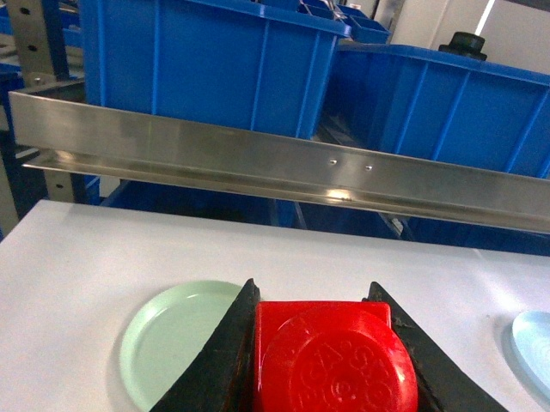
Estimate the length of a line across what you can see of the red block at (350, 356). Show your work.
True size ≈ 3.1 cm
Edge pixels: (255, 356), (409, 356)
Size in the image = 409 - 255 = 154 px
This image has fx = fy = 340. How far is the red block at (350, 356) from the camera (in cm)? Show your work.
Distance = focal length · true size / size in the image = 340 · 3.1 / 154 = 6.8 cm
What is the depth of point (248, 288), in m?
0.088
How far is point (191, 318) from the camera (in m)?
0.414
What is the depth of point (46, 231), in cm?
49.3
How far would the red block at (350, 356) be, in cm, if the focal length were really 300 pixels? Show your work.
Distance = focal length · true size / size in the image = 300 · 3.1 / 154 = 6.0 cm
